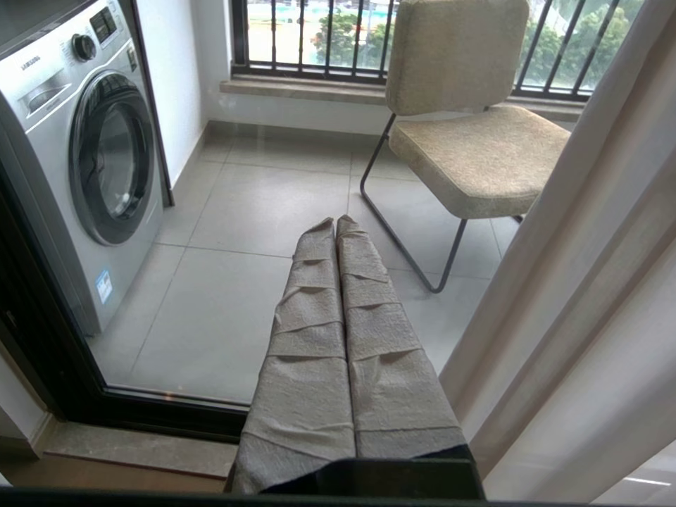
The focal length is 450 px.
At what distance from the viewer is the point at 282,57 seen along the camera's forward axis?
1.98 metres

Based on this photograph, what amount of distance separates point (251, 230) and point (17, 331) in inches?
36.08

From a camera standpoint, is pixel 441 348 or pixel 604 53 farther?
pixel 604 53

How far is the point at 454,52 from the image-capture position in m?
1.58

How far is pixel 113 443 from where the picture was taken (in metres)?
1.06

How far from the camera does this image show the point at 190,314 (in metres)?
1.41

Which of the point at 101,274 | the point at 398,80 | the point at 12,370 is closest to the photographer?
the point at 12,370

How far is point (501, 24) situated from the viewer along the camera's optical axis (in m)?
1.60

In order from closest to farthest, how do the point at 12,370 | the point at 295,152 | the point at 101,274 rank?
1. the point at 12,370
2. the point at 101,274
3. the point at 295,152

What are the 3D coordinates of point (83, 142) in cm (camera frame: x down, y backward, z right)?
(-26.3, -101.9, -60.4)

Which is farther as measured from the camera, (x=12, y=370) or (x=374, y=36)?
(x=374, y=36)

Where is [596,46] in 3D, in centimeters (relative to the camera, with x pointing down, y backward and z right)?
(-84.3, -193.1, 104.8)

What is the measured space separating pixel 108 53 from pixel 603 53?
189.2cm

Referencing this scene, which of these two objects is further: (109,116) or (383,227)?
(383,227)

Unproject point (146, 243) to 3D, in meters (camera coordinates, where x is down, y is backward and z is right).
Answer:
(-0.030, -1.492, -0.655)

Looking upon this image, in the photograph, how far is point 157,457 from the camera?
1.06 metres

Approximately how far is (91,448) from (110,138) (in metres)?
0.80

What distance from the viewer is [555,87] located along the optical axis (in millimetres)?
2058

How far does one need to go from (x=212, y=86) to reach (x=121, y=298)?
3.445ft

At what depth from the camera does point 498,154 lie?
151.8 centimetres

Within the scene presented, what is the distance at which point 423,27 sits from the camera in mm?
1486

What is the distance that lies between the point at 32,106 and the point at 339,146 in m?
1.41

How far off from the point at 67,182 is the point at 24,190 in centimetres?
10.8
